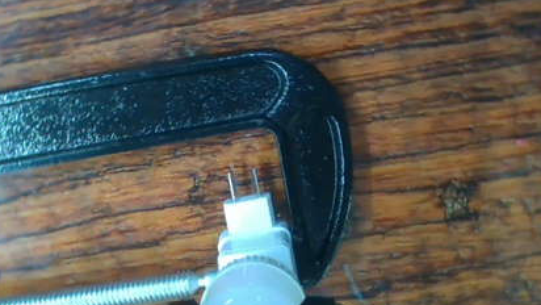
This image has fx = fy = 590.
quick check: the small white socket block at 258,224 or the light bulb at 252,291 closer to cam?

The light bulb

